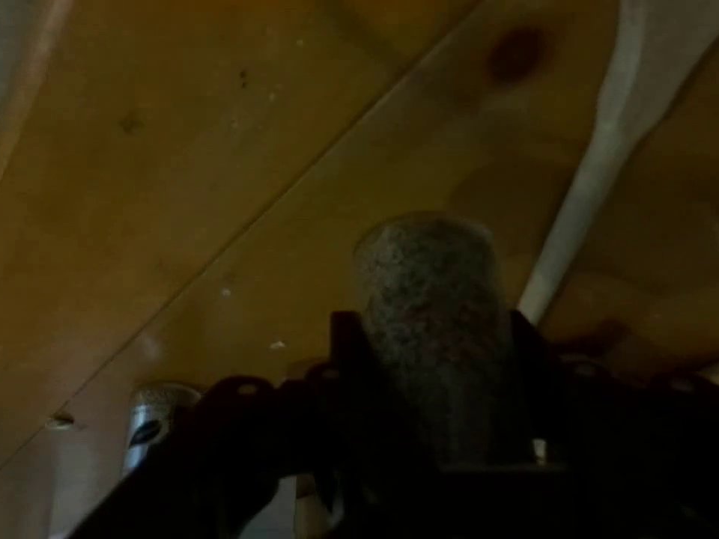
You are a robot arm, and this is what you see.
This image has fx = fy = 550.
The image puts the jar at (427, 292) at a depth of 14.1 cm.
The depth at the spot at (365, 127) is 17.0 cm.
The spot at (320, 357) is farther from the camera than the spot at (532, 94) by 15.4 cm.
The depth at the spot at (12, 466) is 45.2 cm.
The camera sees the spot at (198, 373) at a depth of 32.4 cm.
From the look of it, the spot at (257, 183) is 18.8 cm from the camera.
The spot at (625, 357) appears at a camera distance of 35.0 cm.
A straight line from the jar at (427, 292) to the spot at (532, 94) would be 7.1 cm long.
